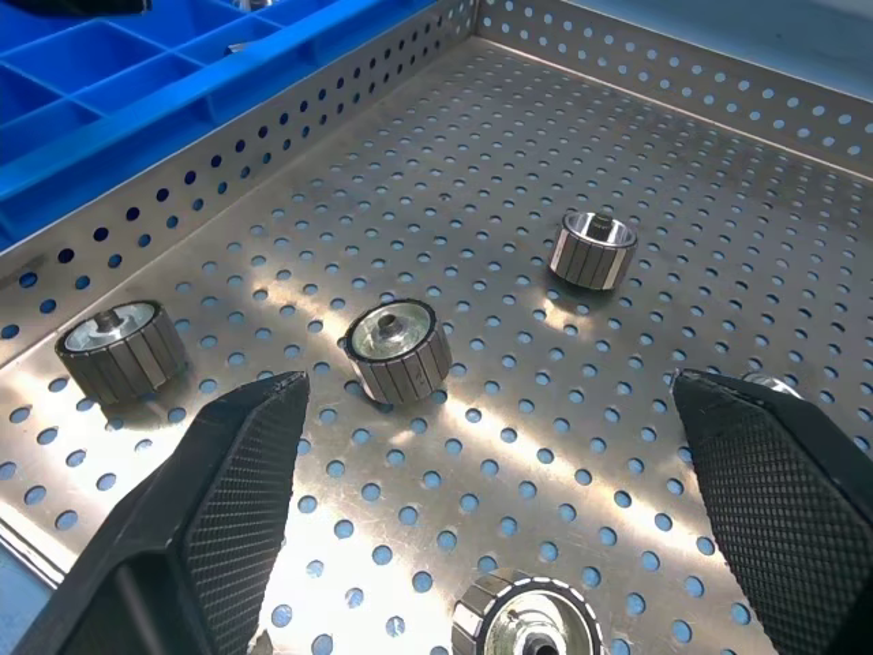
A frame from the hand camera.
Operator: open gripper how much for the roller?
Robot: 3.7 cm
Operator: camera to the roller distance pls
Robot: 21.4 cm
